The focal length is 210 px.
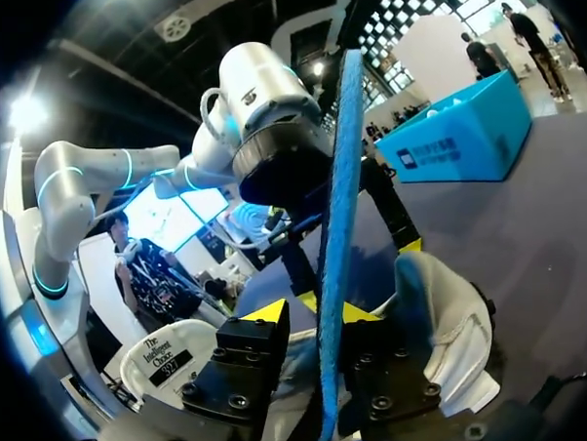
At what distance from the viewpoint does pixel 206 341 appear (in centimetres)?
10.8

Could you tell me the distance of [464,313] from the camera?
5.7 centimetres

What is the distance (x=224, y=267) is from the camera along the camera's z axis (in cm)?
420.8

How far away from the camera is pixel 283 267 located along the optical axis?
65.2 centimetres

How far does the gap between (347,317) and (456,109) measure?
0.336m

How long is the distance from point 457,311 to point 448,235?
0.225 meters

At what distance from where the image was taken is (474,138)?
20.9 centimetres

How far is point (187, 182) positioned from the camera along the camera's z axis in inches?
18.32

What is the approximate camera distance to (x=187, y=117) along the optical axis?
4.854 metres

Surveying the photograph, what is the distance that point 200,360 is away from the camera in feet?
0.332

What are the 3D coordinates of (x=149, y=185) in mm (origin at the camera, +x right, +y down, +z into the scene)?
(-1346, -325, 1551)

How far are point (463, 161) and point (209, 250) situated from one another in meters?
4.680

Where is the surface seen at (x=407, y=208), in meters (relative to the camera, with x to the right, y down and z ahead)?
(0.242, -0.027, 0.391)

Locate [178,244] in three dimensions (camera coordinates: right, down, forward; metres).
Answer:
(-1.016, 0.202, 1.604)

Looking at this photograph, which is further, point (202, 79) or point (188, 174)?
point (202, 79)

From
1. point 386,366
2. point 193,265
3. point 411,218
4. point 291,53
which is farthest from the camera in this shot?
point 291,53

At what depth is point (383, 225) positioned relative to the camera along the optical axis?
0.409 meters

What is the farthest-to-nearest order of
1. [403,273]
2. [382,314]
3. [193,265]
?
[193,265]
[382,314]
[403,273]

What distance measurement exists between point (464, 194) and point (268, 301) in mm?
495

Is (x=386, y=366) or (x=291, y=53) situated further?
(x=291, y=53)

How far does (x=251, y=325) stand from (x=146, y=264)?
1453 millimetres

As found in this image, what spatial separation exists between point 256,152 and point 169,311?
4.522 feet
